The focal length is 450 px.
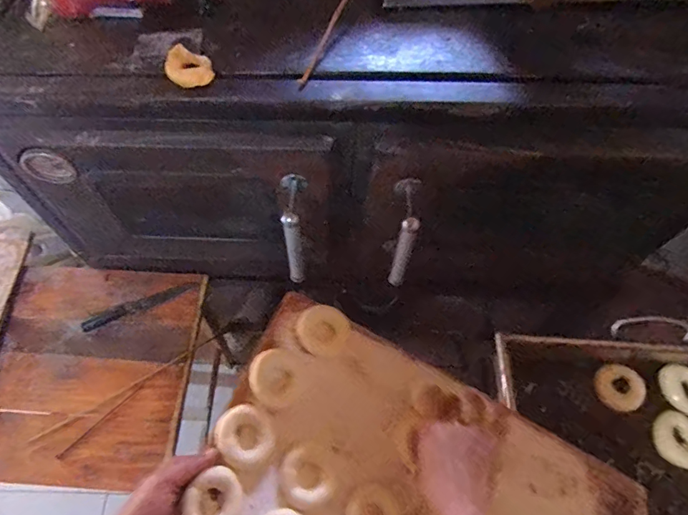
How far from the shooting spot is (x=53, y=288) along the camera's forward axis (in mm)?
959

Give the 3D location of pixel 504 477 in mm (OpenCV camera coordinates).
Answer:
(215, 297, 652)

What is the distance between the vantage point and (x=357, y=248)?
869mm

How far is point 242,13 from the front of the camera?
71.0cm

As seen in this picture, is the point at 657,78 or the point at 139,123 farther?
the point at 657,78

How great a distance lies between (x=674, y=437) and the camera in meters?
0.756

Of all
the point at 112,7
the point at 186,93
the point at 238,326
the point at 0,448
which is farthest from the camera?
the point at 238,326

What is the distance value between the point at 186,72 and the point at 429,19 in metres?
0.373

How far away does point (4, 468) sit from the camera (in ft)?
2.687

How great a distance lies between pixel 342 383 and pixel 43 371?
2.210ft

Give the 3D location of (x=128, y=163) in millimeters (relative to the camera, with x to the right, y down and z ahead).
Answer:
(-334, -147, 664)

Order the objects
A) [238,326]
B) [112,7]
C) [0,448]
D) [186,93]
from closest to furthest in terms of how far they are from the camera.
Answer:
1. [186,93]
2. [112,7]
3. [0,448]
4. [238,326]

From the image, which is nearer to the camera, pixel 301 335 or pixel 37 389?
pixel 301 335

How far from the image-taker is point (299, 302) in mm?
659

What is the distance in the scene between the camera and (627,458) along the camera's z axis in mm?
758

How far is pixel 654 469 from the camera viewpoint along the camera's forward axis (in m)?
0.749

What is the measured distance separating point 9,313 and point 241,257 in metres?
0.502

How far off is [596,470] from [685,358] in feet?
0.866

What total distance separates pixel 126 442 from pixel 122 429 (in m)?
0.028

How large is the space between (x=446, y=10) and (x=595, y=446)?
725mm

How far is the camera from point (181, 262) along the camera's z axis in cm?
96.4

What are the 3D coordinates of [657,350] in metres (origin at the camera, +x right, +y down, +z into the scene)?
(0.512, 0.150, 0.791)
